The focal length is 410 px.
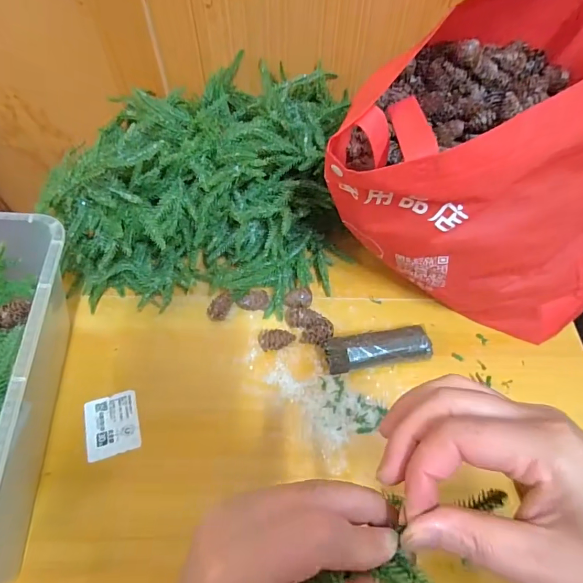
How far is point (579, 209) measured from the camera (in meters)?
0.369

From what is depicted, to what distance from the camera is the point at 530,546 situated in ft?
0.486

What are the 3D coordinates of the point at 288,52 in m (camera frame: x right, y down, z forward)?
(-0.005, -0.317, 0.539)

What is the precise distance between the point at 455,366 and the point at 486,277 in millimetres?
101

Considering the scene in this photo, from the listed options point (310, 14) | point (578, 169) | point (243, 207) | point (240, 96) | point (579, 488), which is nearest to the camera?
point (579, 488)

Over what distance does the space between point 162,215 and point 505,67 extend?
1.357 ft

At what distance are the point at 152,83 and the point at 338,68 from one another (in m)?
0.262

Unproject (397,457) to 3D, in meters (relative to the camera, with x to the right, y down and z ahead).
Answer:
(0.046, 0.071, 0.174)

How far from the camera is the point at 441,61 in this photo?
1.524 ft

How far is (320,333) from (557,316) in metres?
0.254

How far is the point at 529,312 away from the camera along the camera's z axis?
0.427m

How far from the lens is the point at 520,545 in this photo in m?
0.149

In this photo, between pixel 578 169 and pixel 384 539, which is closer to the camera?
pixel 384 539

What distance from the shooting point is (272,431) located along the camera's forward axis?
0.388m

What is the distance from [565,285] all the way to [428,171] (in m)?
0.235

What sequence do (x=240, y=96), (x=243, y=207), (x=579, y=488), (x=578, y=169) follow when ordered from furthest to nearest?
(x=240, y=96)
(x=243, y=207)
(x=578, y=169)
(x=579, y=488)

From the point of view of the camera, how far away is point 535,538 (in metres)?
0.150

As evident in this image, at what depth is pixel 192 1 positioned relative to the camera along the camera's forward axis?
491 millimetres

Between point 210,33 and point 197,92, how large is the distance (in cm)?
8.1

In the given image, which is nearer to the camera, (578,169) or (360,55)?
(578,169)

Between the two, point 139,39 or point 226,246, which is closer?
point 226,246

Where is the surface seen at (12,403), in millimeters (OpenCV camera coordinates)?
(-183, 74, 266)

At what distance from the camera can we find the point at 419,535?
154mm
